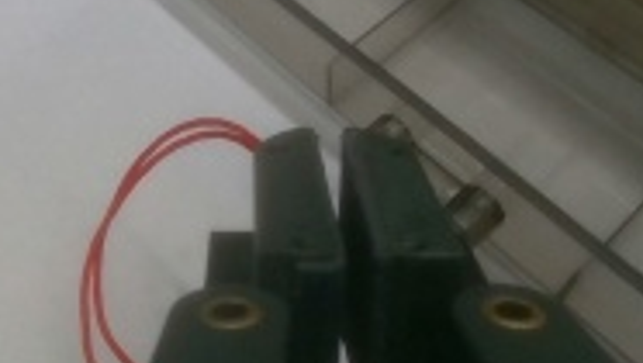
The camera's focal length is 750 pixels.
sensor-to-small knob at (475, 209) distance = 16.1 cm.
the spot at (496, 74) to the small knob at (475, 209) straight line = 5.6 cm.
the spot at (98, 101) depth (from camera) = 19.8 cm.
